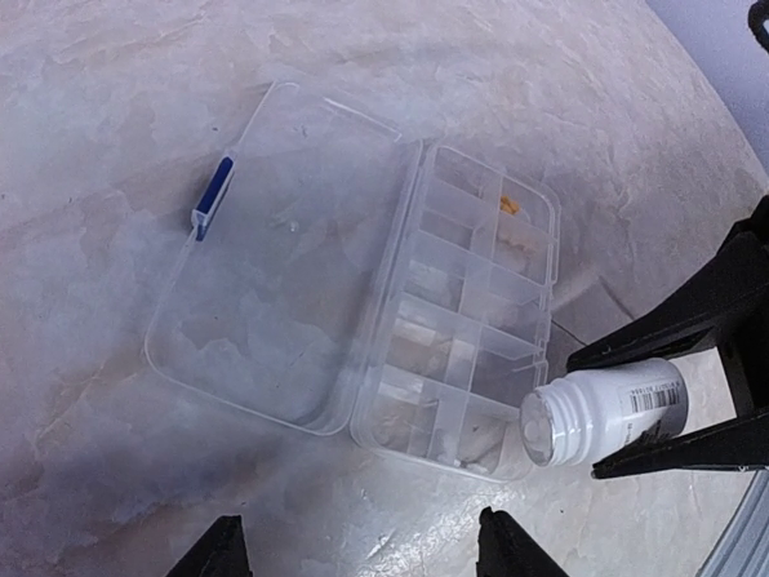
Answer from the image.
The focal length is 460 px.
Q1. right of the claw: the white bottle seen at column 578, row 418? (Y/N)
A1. Y

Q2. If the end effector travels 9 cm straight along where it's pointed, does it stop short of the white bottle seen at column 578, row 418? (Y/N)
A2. N

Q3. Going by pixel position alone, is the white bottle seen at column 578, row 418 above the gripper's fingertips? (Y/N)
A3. Y

